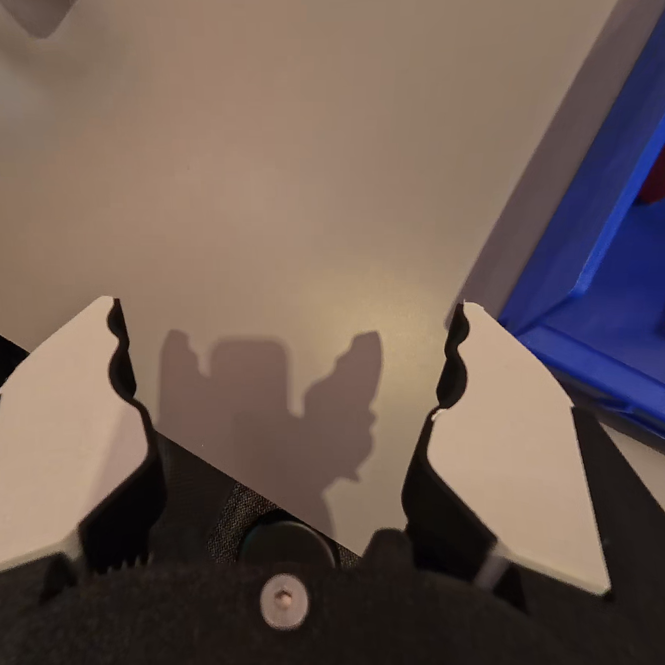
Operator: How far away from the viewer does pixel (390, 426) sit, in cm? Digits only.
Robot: 24.9
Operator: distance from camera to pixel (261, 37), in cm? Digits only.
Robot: 25.8
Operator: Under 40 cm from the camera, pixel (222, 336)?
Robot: Yep.
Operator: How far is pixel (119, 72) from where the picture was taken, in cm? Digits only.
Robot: 25.5
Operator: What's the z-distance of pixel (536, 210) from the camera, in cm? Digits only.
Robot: 25.6
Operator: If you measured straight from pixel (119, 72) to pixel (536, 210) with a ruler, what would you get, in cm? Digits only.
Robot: 28.5
